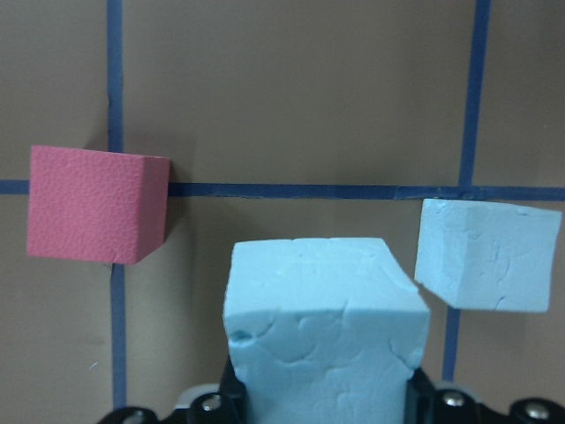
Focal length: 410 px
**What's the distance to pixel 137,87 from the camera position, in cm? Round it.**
~28 centimetres

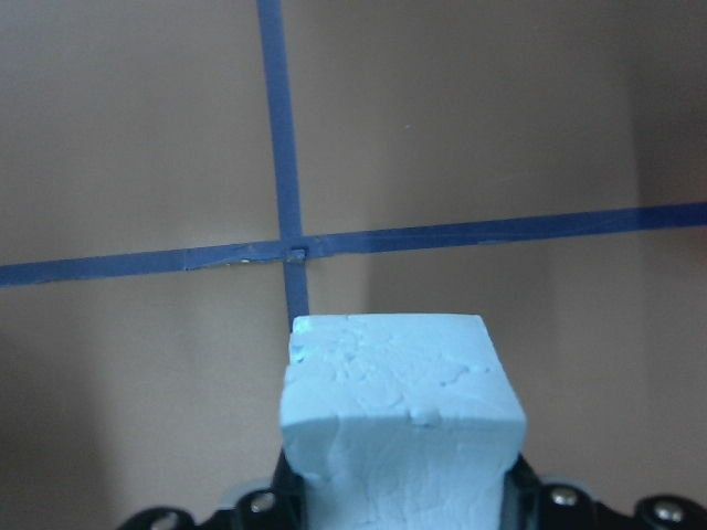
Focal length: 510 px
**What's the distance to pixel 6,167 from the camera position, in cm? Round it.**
~23 centimetres

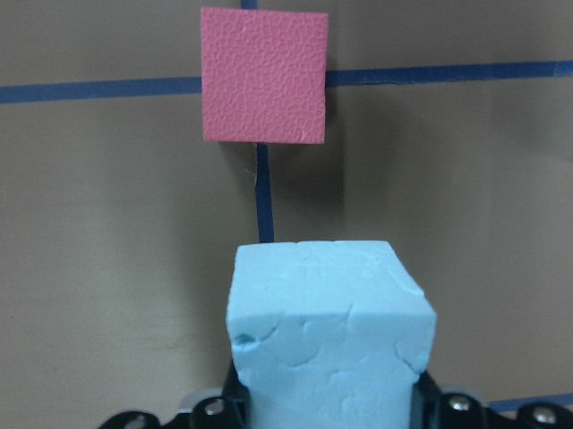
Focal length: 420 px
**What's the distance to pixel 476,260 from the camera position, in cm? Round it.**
~29 centimetres

